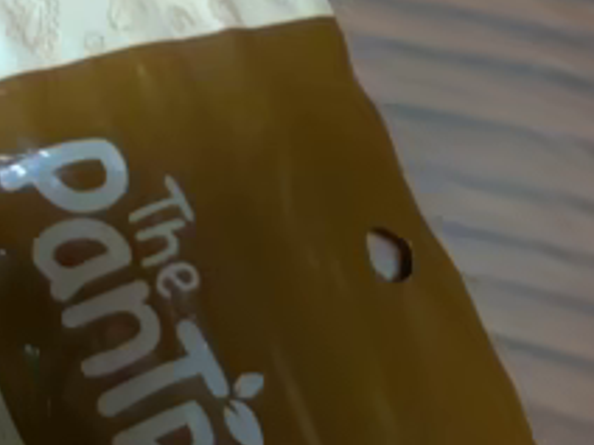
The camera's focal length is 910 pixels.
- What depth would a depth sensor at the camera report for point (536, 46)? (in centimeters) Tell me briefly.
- 13.4cm, roughly.
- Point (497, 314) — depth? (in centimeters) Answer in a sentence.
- It's about 12.8cm away.
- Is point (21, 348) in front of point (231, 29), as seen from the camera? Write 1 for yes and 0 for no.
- 1
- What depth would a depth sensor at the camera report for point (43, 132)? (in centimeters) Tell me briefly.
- 10.2cm, roughly.
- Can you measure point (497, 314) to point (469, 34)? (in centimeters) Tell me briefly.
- About 3.9cm.
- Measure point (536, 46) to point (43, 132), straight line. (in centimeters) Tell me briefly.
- roughly 7.1cm
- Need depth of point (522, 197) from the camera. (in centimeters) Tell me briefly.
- 13.1cm or so.
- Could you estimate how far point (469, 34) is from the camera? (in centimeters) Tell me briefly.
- 13.3cm, roughly.
